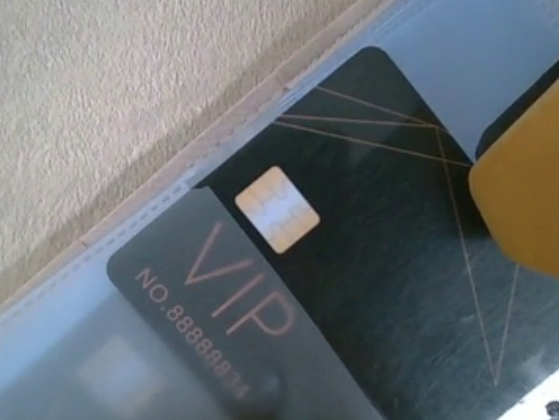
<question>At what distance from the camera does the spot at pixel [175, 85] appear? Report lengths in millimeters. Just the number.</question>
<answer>108</answer>
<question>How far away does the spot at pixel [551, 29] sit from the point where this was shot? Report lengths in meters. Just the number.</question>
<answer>0.115</answer>
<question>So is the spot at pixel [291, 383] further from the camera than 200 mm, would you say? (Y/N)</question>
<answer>N</answer>
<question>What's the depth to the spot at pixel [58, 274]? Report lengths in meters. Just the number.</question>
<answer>0.097</answer>
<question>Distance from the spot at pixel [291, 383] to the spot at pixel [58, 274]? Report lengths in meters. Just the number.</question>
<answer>0.041</answer>
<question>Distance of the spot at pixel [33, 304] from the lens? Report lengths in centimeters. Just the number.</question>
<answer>9.5</answer>
